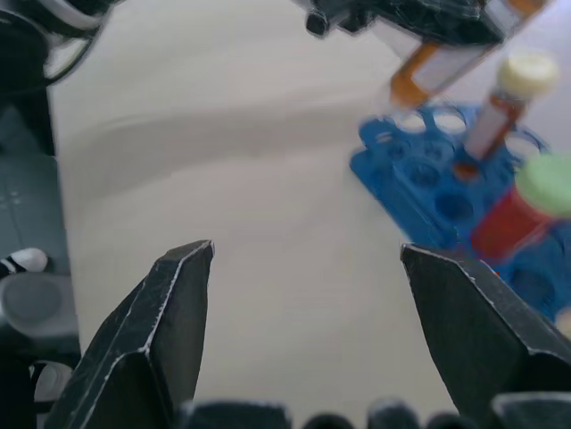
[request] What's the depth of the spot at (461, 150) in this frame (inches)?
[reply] About 11.1 inches from the camera.
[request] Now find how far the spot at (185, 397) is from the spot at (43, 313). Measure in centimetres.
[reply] approx 41.2 centimetres
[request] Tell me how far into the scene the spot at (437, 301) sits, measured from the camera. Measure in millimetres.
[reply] Maybe 84 millimetres.
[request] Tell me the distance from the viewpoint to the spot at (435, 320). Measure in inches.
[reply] Looks like 3.3 inches.
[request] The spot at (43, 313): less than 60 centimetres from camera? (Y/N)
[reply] Y
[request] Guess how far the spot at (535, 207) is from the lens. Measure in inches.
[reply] Roughly 7.2 inches.
